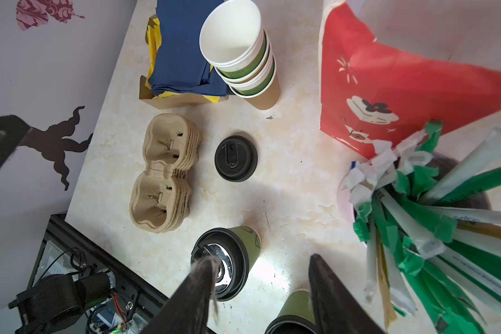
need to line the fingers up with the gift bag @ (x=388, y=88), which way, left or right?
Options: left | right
right
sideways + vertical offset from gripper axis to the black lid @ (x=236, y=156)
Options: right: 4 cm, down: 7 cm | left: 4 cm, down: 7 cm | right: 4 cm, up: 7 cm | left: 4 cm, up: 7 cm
left: 4 cm, down: 7 cm
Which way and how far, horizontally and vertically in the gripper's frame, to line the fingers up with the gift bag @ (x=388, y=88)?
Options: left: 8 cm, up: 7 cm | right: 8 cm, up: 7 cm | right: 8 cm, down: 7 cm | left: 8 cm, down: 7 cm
right: 8 cm, up: 7 cm
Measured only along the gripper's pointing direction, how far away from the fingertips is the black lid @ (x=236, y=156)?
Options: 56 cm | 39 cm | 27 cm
27 cm
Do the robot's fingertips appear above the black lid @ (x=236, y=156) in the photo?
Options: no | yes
no
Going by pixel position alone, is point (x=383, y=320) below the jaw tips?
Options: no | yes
yes
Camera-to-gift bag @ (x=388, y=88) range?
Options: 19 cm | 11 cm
11 cm
